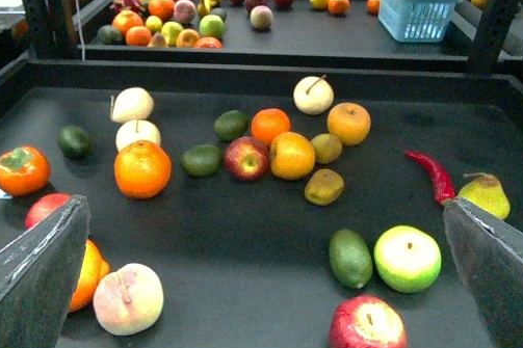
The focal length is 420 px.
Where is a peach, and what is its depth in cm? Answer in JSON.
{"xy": [129, 298], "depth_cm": 49.3}
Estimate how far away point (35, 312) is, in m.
0.077
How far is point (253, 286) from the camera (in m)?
0.571
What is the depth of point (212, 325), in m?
0.520
